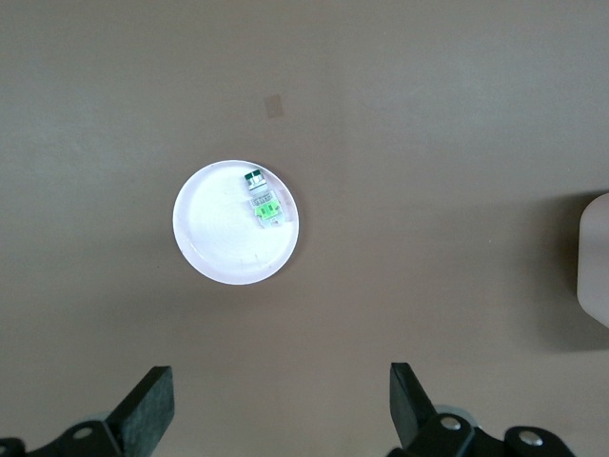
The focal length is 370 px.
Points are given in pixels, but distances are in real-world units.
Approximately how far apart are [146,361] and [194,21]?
52.5 cm

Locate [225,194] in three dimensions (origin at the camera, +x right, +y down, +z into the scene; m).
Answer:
(-0.121, -0.056, 0.547)

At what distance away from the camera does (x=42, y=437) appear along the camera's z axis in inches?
24.83

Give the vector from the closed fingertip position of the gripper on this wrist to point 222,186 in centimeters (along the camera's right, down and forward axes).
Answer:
(-11.5, -13.1, 38.0)

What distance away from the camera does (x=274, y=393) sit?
0.613 metres

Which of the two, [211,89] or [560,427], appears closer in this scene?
[211,89]

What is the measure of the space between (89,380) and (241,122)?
49.2cm

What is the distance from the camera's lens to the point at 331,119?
52.9cm

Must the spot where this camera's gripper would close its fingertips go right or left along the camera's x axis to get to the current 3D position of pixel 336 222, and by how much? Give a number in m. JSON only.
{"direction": "right", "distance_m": 0.054}

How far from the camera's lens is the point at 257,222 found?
21.85 inches

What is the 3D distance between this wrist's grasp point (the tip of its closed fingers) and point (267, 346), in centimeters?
45.2

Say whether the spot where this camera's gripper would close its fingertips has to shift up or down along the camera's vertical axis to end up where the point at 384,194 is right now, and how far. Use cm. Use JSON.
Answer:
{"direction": "up", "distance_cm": 11.9}

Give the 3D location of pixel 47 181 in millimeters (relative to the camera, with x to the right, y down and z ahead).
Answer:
(-390, -77, 548)

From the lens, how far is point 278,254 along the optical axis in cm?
56.0

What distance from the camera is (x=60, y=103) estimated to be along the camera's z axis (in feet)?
1.727

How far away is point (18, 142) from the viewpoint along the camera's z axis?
537 mm

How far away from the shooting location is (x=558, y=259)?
0.567m

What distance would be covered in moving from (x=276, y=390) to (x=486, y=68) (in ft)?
1.932

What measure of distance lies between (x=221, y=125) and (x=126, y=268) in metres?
0.268

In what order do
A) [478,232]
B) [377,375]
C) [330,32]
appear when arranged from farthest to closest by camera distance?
[377,375], [478,232], [330,32]

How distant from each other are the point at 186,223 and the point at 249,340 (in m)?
0.212

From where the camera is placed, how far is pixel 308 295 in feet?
1.900

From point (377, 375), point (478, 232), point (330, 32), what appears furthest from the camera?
point (377, 375)

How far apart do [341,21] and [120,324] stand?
566 millimetres

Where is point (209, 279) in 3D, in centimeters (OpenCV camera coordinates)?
(-15.3, 7.3, 57.6)

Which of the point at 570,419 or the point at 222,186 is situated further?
the point at 570,419
